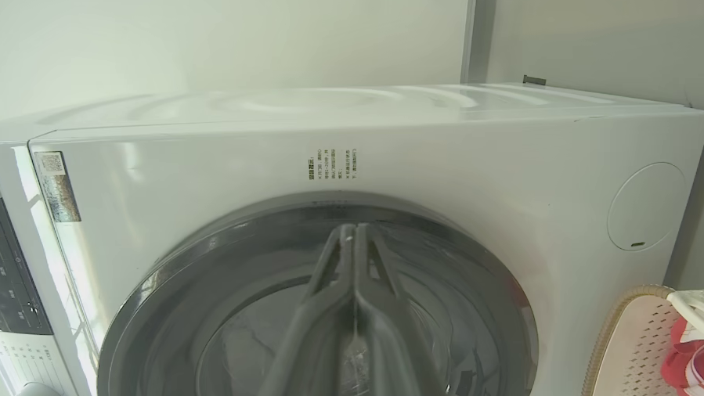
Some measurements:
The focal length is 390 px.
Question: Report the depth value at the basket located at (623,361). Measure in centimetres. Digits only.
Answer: 43.0

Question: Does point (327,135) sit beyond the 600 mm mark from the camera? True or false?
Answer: false

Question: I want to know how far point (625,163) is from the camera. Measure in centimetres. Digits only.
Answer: 42.8

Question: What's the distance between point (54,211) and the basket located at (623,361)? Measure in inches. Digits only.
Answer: 25.4

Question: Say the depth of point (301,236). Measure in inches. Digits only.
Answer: 15.3

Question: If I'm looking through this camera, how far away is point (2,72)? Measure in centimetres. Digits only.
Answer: 88.0

